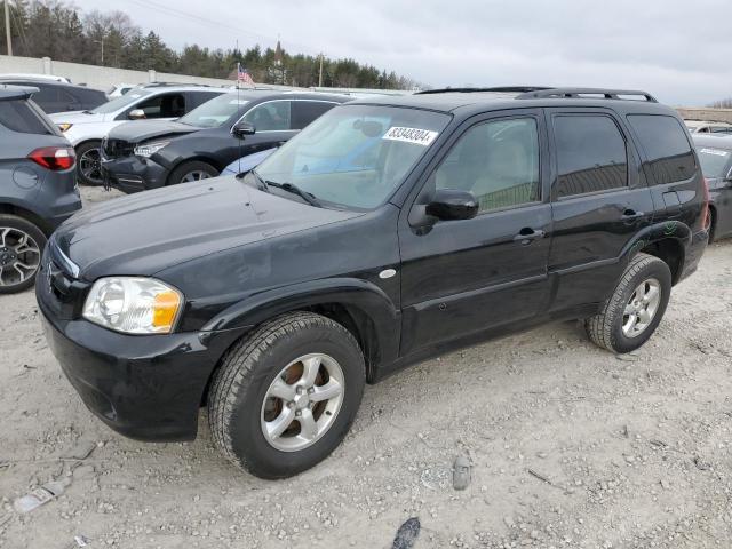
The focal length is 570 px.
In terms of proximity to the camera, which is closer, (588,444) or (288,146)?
(588,444)

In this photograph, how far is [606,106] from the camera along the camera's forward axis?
3.87 meters

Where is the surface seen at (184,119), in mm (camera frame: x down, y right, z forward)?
(-2311, -2704, 8562)

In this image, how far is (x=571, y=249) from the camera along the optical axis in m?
3.56

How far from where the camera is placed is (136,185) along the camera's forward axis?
7.29 meters

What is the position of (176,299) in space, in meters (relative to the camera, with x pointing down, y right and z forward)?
(0.10, -0.76, 2.31)

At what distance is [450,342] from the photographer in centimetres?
323

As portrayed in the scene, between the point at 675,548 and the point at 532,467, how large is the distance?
71cm

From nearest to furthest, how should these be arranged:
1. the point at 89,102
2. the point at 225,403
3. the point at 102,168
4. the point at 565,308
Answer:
1. the point at 225,403
2. the point at 565,308
3. the point at 102,168
4. the point at 89,102

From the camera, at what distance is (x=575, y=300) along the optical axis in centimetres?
379

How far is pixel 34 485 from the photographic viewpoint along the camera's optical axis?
2621 millimetres

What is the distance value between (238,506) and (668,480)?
2.13 metres

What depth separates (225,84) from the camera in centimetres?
3659

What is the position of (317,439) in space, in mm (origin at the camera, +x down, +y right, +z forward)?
(808, -238, 2807)

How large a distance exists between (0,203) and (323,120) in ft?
9.24

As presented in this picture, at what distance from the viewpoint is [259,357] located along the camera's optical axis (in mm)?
2443

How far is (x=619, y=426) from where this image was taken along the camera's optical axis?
11.1 ft

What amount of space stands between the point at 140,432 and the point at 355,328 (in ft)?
3.57

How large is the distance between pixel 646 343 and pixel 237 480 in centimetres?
339

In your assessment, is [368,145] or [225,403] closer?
[225,403]

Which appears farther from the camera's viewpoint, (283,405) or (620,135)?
(620,135)

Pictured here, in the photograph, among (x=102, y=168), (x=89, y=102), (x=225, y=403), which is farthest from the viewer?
(x=89, y=102)

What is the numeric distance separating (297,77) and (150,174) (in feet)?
242
